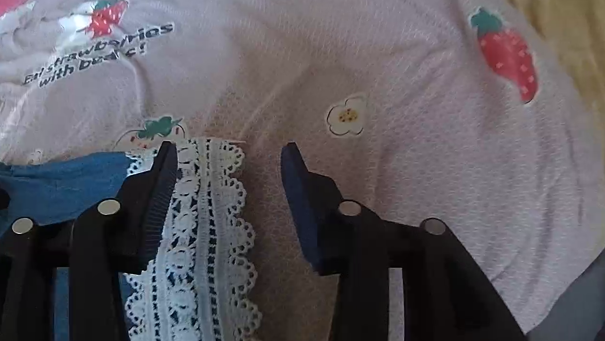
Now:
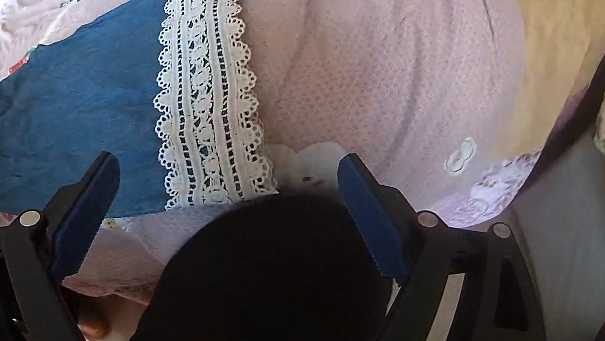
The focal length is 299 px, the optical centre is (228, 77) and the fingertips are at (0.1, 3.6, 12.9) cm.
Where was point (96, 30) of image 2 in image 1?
[43, 186]
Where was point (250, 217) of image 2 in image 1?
out of view
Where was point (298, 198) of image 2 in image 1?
out of view
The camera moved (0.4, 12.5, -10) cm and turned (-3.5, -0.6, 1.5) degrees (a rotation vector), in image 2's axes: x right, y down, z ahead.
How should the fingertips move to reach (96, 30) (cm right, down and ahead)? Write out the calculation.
Same point in image 1: (43, 186)
Lens distortion: too large to triangulate
Estimated depth ≈ 29.5 cm
Right of the camera ≈ -14.1 cm
Down from the camera ≈ -5.0 cm
Offset = (right, down, depth) - fingertips = (-14.1, -5.0, 29.5) - (0.1, 3.6, 12.9) = (-14.2, -8.6, 16.6) cm
If I closed now, would that point be between the fingertips? no
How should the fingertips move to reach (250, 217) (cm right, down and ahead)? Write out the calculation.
Same point in image 1: out of view, so can't triangulate
Estimated depth ≈ 16.0 cm
Right of the camera ≈ 1.3 cm
Down from the camera ≈ 8.1 cm
Offset = (right, down, depth) - fingertips = (1.3, 8.1, 16.0) - (0.1, 3.6, 12.9) = (1.2, 4.5, 3.1) cm
If I closed now, would that point be between the fingertips? no
